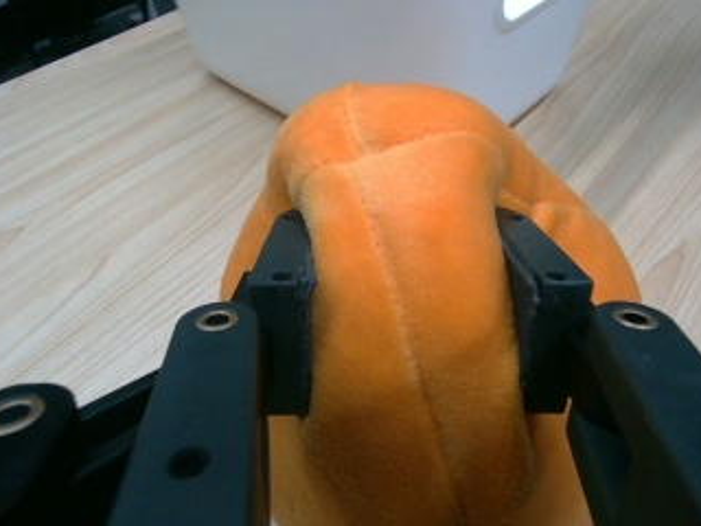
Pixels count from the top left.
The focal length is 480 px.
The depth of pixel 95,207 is 11.4 inches.
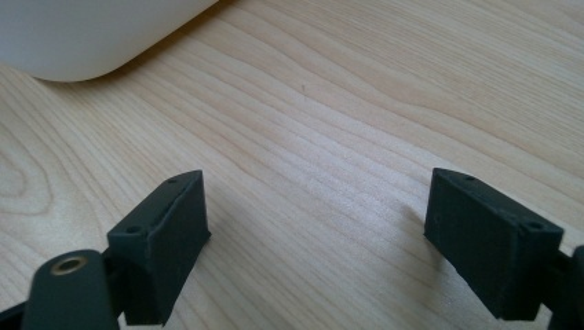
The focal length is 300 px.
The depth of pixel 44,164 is 4.7 inches.
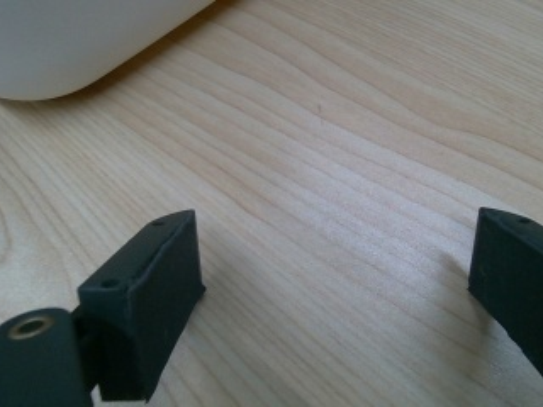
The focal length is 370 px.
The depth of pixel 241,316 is 4.1 inches.
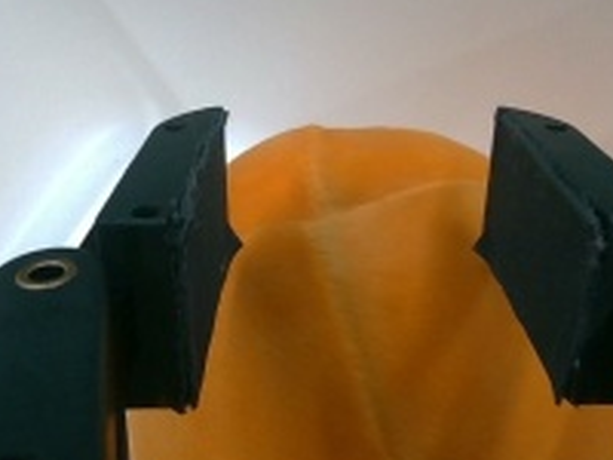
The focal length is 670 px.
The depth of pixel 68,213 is 11.3 inches.
